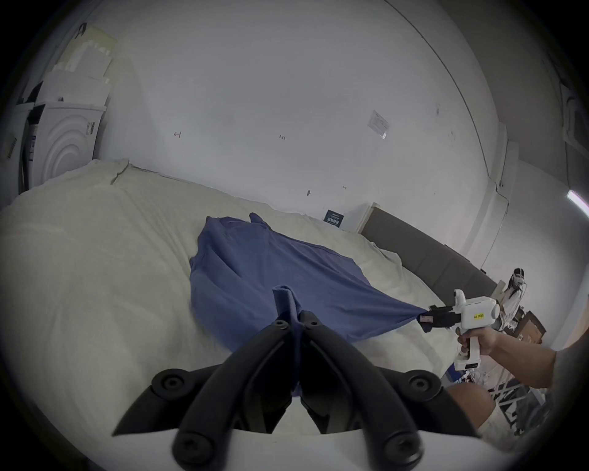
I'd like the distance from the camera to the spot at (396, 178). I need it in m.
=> 1.449
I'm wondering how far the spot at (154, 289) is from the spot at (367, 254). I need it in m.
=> 1.016
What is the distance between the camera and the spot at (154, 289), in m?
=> 0.234
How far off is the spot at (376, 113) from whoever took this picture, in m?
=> 1.098
